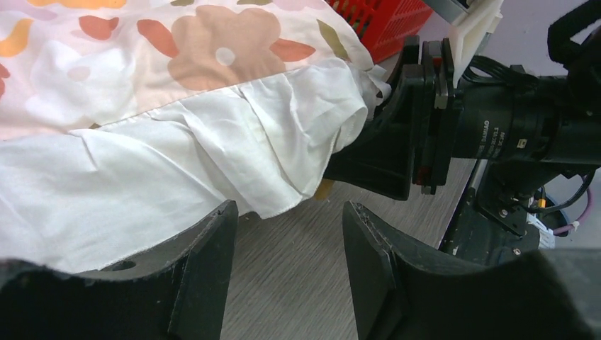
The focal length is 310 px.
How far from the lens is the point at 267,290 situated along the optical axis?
0.26 metres

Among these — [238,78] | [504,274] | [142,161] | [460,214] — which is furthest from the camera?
[460,214]

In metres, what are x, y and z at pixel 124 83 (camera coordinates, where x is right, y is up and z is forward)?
(-0.110, 0.054, 0.189)

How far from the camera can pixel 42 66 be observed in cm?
18.3

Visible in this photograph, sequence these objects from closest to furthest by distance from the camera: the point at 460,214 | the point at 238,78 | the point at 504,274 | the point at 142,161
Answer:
the point at 504,274
the point at 142,161
the point at 238,78
the point at 460,214

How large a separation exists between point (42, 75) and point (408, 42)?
234mm

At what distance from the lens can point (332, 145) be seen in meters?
0.21

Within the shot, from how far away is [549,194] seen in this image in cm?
49.2

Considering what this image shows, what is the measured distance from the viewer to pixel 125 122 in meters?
0.18

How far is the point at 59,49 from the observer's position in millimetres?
195

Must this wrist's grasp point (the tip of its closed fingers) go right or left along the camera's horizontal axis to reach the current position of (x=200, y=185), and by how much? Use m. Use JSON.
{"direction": "left", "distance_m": 0.059}

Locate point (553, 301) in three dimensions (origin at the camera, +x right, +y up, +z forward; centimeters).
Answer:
(2.8, -1.5, 3.4)

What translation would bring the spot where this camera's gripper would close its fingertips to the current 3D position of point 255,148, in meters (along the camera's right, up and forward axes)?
(-0.026, 0.033, 0.050)

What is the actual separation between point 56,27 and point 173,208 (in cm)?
15.0

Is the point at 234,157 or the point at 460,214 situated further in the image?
the point at 460,214

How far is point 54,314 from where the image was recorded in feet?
0.13

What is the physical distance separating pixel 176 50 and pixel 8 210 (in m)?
0.13

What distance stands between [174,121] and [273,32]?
96 mm

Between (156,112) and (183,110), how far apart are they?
0.62 inches

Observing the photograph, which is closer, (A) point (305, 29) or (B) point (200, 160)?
(B) point (200, 160)

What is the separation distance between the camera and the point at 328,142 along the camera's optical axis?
0.695 feet

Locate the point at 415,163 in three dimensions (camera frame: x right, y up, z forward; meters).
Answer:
(0.081, 0.005, 0.214)

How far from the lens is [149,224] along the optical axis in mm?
178

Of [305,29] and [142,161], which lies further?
[305,29]

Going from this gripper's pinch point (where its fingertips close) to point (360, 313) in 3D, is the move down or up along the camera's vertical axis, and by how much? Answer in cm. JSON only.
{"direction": "down", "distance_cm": 3.5}

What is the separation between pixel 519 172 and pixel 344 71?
35.0cm

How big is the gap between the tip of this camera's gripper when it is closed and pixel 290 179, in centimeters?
6.1
